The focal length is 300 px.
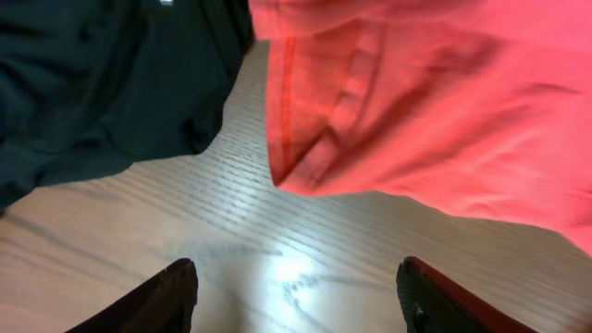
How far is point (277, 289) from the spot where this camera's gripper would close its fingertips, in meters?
0.19

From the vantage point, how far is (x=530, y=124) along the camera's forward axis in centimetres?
20.8

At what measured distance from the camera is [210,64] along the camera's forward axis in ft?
0.63

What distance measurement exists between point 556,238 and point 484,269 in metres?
0.06

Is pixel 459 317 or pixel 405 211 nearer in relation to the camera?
pixel 459 317

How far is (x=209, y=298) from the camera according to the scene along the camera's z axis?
0.27 meters

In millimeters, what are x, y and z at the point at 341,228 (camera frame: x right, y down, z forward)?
(36, 51, 249)

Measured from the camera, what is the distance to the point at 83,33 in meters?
0.20

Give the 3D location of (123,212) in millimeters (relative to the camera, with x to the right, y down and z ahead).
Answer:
(-147, 38, 250)

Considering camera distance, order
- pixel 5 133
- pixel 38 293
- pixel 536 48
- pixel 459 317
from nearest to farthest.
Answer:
pixel 459 317 < pixel 536 48 < pixel 5 133 < pixel 38 293

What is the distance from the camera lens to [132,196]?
0.25 metres

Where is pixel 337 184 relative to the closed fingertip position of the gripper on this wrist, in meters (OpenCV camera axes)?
(0.030, -0.020, 0.132)

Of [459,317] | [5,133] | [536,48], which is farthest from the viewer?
[5,133]

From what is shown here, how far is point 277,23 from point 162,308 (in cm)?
18.1

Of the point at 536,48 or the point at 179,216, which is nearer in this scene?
the point at 536,48

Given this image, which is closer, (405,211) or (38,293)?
(405,211)

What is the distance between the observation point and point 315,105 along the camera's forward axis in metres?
0.22

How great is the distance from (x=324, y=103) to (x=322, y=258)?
0.429 feet

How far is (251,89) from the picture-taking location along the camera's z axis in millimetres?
219

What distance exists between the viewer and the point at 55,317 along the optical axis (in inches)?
11.22

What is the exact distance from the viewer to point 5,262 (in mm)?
268

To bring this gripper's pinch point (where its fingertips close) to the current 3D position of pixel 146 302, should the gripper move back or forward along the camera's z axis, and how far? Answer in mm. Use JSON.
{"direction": "back", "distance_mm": 30}

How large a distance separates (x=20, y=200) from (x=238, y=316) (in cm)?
21.2

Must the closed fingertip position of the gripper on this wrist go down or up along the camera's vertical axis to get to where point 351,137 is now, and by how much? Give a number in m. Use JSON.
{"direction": "up", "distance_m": 0.055}

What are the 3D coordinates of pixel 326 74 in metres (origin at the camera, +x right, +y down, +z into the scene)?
(0.020, -0.066, 0.213)

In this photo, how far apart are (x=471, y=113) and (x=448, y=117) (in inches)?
0.63

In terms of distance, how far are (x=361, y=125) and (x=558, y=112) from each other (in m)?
0.14
